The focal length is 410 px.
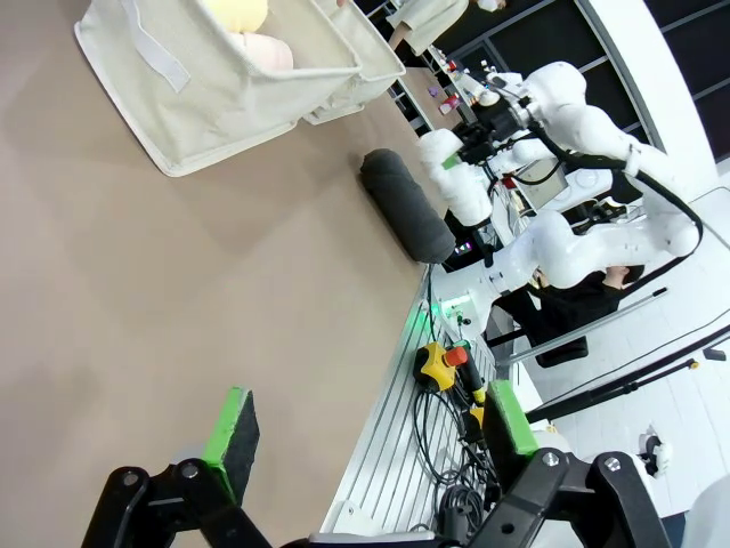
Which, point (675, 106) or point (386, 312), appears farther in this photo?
point (675, 106)

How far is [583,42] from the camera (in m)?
3.415

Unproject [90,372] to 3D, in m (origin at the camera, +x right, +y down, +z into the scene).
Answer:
(-0.174, 0.059, 0.219)

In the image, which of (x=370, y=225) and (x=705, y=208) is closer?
(x=370, y=225)

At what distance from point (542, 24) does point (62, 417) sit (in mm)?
4745

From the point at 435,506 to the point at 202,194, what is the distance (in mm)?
666

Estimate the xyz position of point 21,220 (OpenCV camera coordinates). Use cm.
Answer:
(-23.3, -4.0, 20.9)

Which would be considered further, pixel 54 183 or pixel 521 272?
pixel 521 272

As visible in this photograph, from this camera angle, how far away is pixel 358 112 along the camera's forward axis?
80.3 cm

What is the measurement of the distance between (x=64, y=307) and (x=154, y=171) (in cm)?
15.9

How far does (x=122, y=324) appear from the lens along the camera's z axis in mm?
252

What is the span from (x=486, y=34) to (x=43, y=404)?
4.671 m

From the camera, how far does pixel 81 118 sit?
0.277m

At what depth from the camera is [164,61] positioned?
0.924ft

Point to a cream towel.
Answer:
(260,51)

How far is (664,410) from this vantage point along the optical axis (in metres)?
2.023

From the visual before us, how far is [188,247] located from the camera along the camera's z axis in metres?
0.330

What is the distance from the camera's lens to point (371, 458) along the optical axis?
62.2 cm
